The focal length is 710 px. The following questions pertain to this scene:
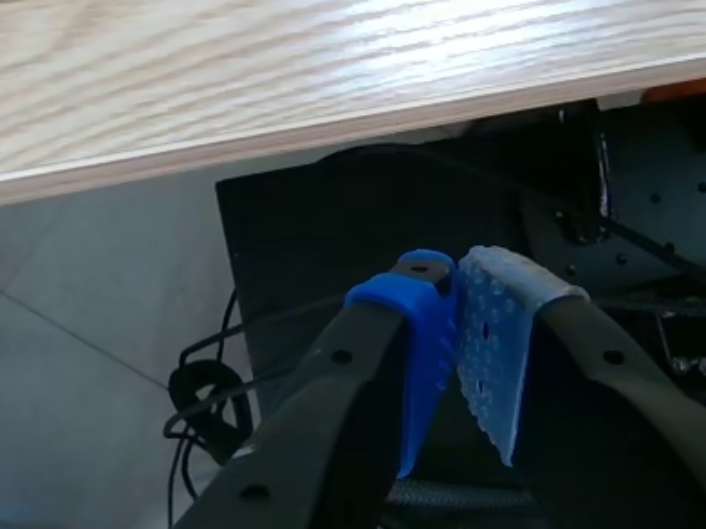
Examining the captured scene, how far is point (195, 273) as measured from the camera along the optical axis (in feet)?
2.863

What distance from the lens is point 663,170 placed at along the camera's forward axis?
393 millimetres

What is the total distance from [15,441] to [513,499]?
2.249 ft

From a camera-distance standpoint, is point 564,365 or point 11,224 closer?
point 564,365

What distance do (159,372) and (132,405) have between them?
48mm

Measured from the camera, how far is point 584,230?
0.380 meters

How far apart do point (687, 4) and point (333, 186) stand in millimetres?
238

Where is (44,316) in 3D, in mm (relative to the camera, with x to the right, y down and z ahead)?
(-359, 61, 853)

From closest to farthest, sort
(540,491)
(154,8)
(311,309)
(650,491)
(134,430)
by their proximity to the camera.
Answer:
(650,491), (540,491), (154,8), (311,309), (134,430)

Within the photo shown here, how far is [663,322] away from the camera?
36.9cm

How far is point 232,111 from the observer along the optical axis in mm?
150

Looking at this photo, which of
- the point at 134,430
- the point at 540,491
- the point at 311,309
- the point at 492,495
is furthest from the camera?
the point at 134,430

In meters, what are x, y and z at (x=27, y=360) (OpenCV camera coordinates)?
(-0.375, 0.111, 0.847)

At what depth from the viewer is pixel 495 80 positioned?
0.512 feet

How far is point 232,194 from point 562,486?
12.01 inches

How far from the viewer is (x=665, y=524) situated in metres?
0.071

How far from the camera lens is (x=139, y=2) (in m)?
0.151

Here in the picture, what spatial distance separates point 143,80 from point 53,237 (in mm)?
779

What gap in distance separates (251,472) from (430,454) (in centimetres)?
31.2

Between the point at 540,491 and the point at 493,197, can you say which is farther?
the point at 493,197

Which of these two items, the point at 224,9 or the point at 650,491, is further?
the point at 224,9

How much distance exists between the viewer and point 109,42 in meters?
0.149

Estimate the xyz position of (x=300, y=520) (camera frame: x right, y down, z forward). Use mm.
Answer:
(-5, 23, 64)
